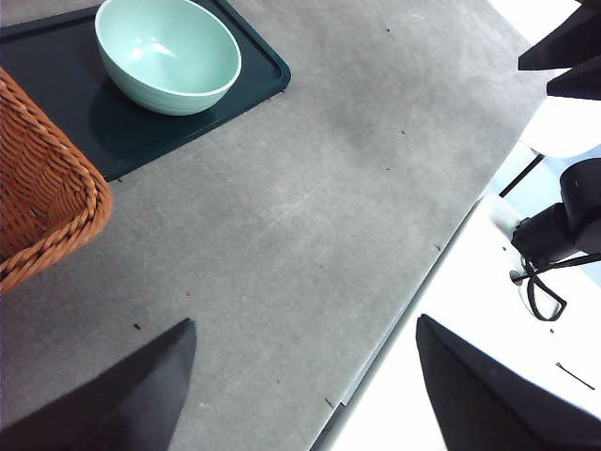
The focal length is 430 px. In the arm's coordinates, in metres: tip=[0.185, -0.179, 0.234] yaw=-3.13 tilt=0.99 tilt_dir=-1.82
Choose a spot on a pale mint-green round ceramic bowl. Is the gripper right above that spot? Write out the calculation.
Pale mint-green round ceramic bowl: at (172, 56)
Going straight down, the gripper lands at: (195, 434)
Error right in the image ≈ -0.074 m
Error up in the image ≈ 0.328 m
Image right, in the arm's axes = (cos(yaw), sin(yaw)) = (cos(-3.13), sin(-3.13)) = (-1.000, -0.012)
Image up, in the arm's axes = (-sin(yaw), cos(yaw)) = (0.012, -1.000)
Move = error right * image right + error up * image up = -0.074 * (-1.000, -0.012) + 0.328 * (0.012, -1.000) = (0.078, -0.327) m
Goal = tip + move = (0.185, -0.179) + (0.078, -0.327) = (0.263, -0.506) m
Length of the move = sqrt(0.078^2 + (-0.327)^2) = 0.336 m
Lined up (within 0.02 m)? 0.336 >= 0.02, so no
